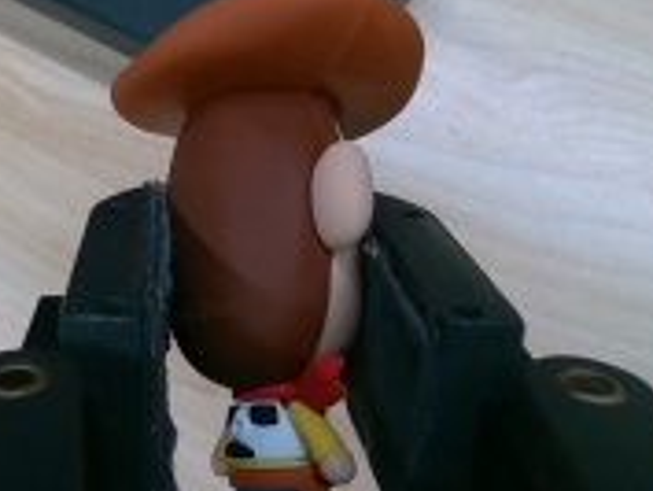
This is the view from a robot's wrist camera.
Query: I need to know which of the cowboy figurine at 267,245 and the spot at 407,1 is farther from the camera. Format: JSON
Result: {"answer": "spot at 407,1"}
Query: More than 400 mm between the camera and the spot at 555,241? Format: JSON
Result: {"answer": false}
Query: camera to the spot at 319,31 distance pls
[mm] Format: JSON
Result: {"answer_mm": 94}
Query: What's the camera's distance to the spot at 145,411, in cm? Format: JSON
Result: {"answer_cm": 7.8}
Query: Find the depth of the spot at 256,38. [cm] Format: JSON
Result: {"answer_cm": 9.3}
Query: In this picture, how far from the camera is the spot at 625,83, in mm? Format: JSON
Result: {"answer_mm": 313}
